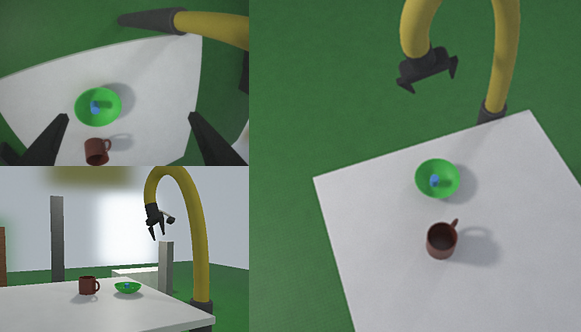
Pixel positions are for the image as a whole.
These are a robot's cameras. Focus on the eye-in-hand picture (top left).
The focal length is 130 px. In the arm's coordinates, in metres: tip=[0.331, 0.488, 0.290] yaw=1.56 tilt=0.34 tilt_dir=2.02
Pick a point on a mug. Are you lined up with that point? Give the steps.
Mug: at (96, 148)
Going straight down, the gripper lands at: (96, 50)
Error right in the picture ~ -0.047 m
Error up in the picture ~ -0.308 m
Picture right, in the arm's axes = (cos(yaw), sin(yaw)) = (cos(1.56), sin(1.56)) = (0.011, 1.000)
Picture up, in the arm's axes = (-sin(yaw), cos(yaw)) = (-1.000, 0.011)
Move = error right * picture right + error up * picture up = -0.047 * (0.011, 1.000) + (-0.308) * (-1.000, 0.011) = (0.307, -0.050) m
Goal = tip + move = (0.331, 0.488) + (0.307, -0.050) = (0.638, 0.438) m
Length of the move = sqrt(0.307**2 + (-0.050)**2) = 0.311 m
Lined up (within 0.02 m)? 0.311 >= 0.02, so no
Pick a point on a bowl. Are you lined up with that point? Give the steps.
Bowl: at (105, 103)
Going straight down, the gripper lands at: (96, 50)
Error right in the picture ~ 0.010 m
Error up in the picture ~ -0.163 m
Picture right, in the arm's axes = (cos(yaw), sin(yaw)) = (cos(1.56), sin(1.56)) = (0.011, 1.000)
Picture up, in the arm's axes = (-sin(yaw), cos(yaw)) = (-1.000, 0.011)
Move = error right * picture right + error up * picture up = 0.010 * (0.011, 1.000) + (-0.163) * (-1.000, 0.011) = (0.163, 0.008) m
Goal = tip + move = (0.331, 0.488) + (0.163, 0.008) = (0.494, 0.496) m
Length of the move = sqrt(0.163**2 + 0.008**2) = 0.163 m
Lined up (within 0.02 m)? 0.163 >= 0.02, so no
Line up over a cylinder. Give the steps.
Cylinder: at (95, 107)
Going straight down, the gripper lands at: (96, 50)
Error right in the picture ~ -0.024 m
Error up in the picture ~ -0.146 m
Picture right, in the arm's axes = (cos(yaw), sin(yaw)) = (cos(1.56), sin(1.56)) = (0.011, 1.000)
Picture up, in the arm's axes = (-sin(yaw), cos(yaw)) = (-1.000, 0.011)
Move = error right * picture right + error up * picture up = -0.024 * (0.011, 1.000) + (-0.146) * (-1.000, 0.011) = (0.146, -0.026) m
Goal = tip + move = (0.331, 0.488) + (0.146, -0.026) = (0.477, 0.462) m
Length of the move = sqrt(0.146**2 + (-0.026)**2) = 0.148 m
Already lined up (within 0.02 m)? 0.148 >= 0.02, so no
